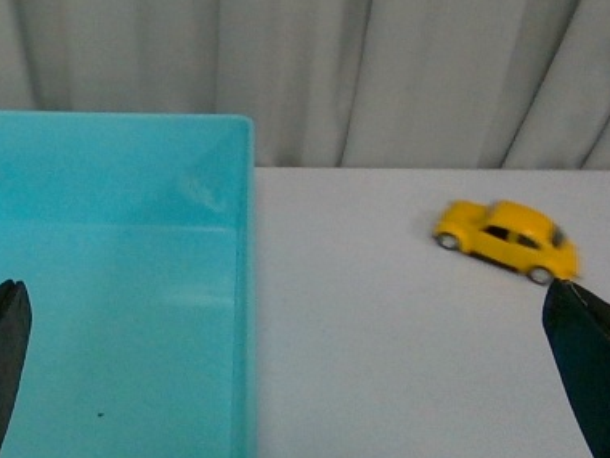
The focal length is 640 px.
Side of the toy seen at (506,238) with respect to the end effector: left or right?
right

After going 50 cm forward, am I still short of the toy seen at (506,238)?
no

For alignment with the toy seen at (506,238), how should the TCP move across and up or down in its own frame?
20.8 cm to the right; 22.8 cm down

